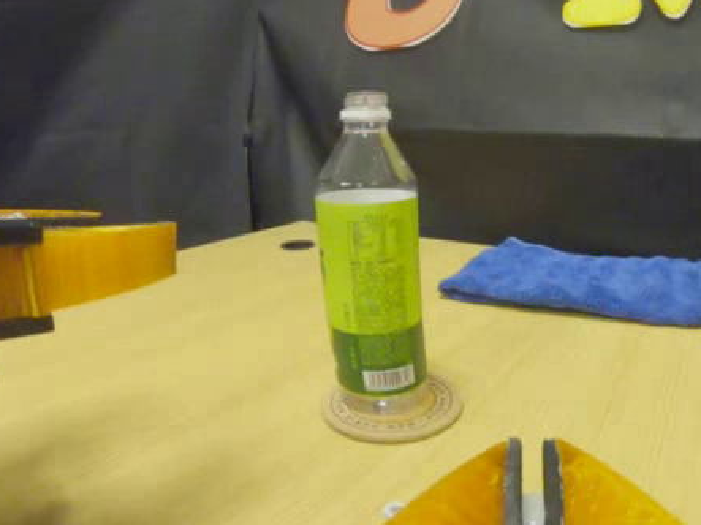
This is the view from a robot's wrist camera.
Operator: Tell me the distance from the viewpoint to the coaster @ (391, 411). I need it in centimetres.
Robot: Roughly 29.9 centimetres.
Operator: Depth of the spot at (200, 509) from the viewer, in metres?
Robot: 0.228 metres or so.
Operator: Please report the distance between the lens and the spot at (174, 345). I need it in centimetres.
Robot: About 43.9 centimetres from the camera.
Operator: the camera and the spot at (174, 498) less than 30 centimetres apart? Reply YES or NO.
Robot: YES
